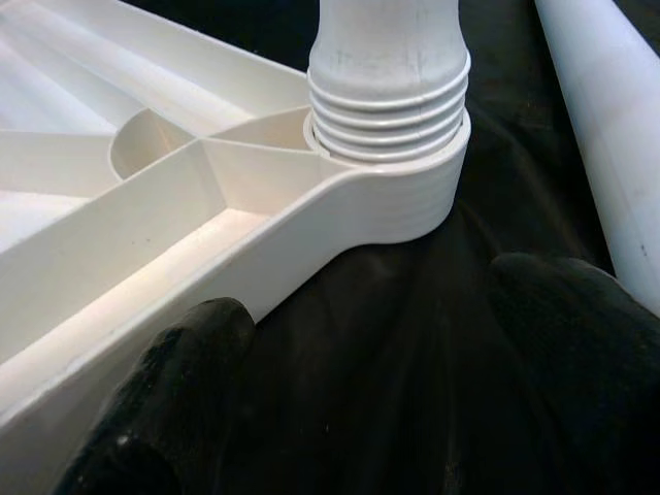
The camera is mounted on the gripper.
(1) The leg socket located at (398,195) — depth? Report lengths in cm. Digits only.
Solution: 13.4
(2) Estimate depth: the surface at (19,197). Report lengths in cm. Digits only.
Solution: 18.7
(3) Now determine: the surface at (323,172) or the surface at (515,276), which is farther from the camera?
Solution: surface at (323,172)
